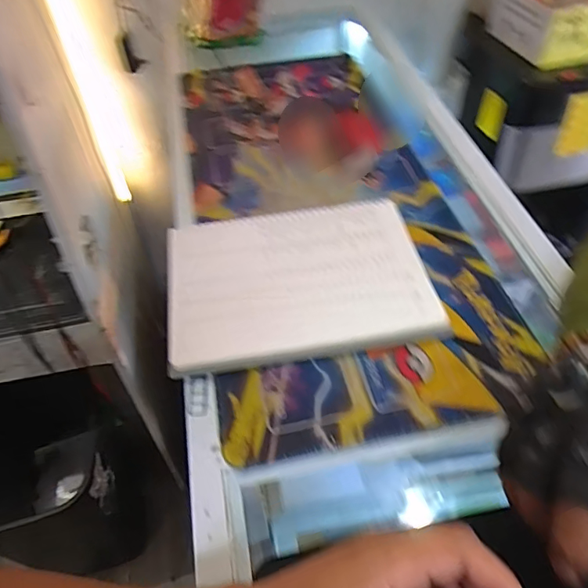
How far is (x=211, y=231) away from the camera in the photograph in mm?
559

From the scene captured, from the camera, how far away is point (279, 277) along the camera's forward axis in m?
0.518

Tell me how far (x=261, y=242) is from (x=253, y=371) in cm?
15.5

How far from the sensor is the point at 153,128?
1.100 meters

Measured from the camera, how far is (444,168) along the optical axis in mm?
944

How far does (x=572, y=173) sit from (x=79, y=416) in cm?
133.0

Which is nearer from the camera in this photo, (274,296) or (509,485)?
(509,485)

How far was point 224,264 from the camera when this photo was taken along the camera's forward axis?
52.7 centimetres

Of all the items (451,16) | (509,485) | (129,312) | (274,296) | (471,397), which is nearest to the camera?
(509,485)

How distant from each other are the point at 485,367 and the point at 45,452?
127.4cm

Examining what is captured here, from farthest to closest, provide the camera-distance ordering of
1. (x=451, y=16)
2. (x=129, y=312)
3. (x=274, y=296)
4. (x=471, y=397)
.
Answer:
(x=129, y=312), (x=451, y=16), (x=274, y=296), (x=471, y=397)

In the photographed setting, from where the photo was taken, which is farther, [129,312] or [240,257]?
[129,312]

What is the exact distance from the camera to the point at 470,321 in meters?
0.487

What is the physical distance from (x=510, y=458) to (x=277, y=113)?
2.045 feet

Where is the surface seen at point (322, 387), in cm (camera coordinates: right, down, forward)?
(2.5, 8.3, 44.4)

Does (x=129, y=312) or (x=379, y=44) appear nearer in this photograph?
(x=379, y=44)

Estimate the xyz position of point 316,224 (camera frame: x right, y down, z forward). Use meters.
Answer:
(0.025, -0.077, 0.560)

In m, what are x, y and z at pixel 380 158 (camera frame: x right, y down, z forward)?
(0.113, -0.176, 0.654)

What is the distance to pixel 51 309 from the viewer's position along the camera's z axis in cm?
84.4

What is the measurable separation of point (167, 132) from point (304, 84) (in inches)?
16.77

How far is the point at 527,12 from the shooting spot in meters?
0.846

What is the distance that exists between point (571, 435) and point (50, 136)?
884 mm

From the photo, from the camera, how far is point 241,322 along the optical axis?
485 millimetres
